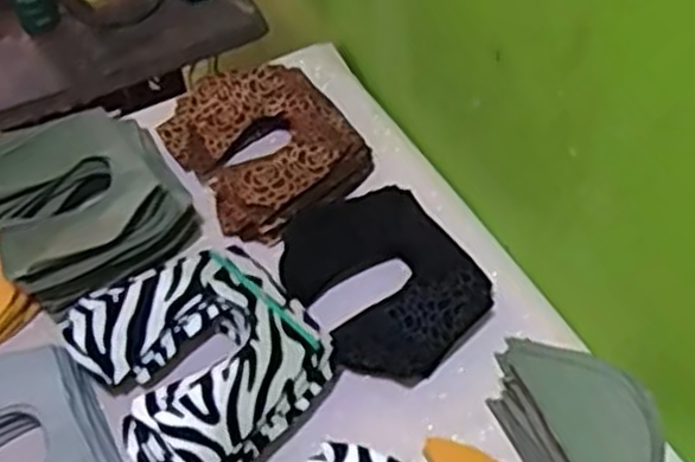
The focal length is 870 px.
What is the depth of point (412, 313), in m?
0.642
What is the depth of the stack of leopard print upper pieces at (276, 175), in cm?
76.6
